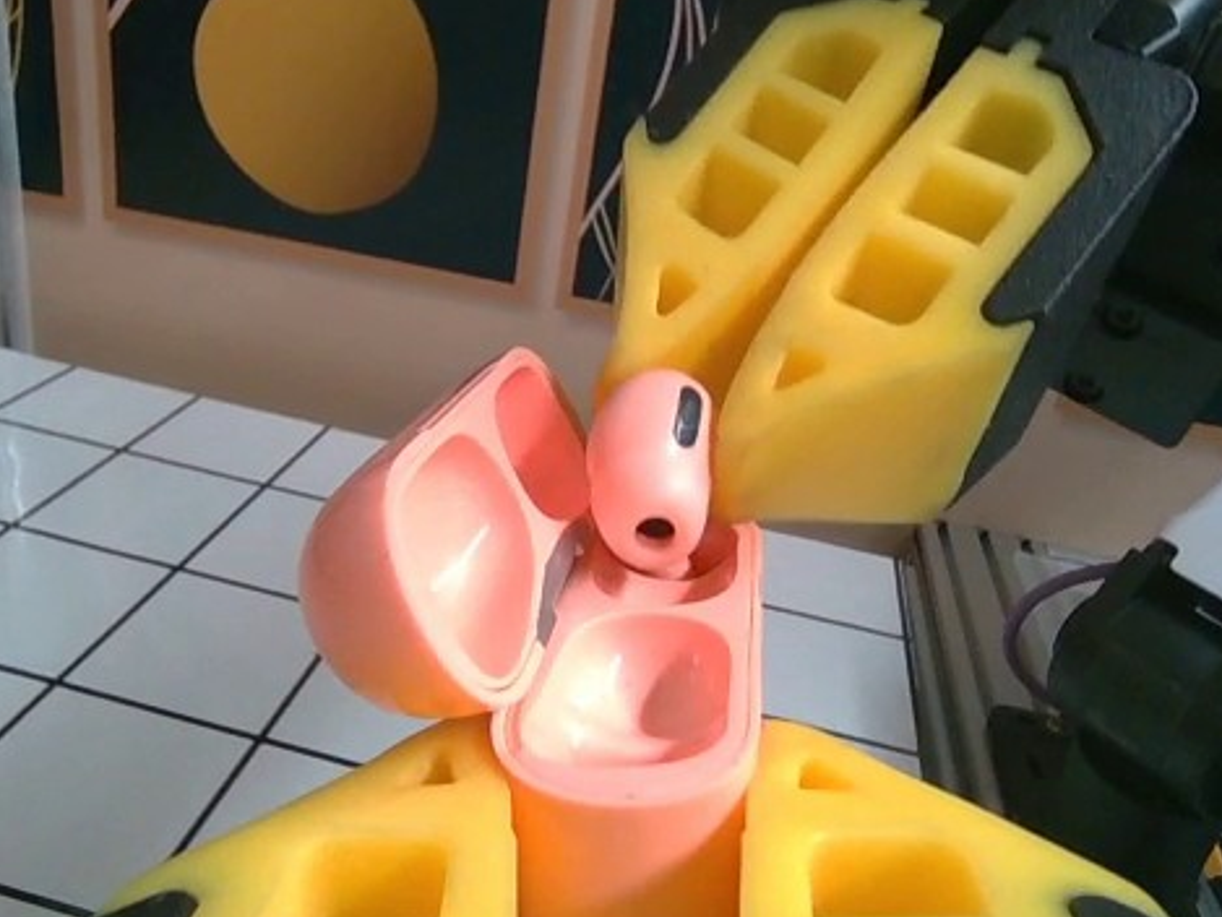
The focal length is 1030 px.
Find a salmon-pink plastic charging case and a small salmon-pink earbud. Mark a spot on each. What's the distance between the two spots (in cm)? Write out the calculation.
Salmon-pink plastic charging case: at (624, 728), depth: about 8.9 cm
Small salmon-pink earbud: at (647, 444), depth: about 10.3 cm
Offset in the image plane: about 2.4 cm
Depth offset = 10.3 - 8.9 = 1.4 cm
Distance = sqrt(offset in the image plane^2 + depth offset^2) = sqrt(2.4^2 + 1.4^2) = 2.8 cm
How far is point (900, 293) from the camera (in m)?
0.120
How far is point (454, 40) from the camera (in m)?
0.680
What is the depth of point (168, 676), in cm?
48.0
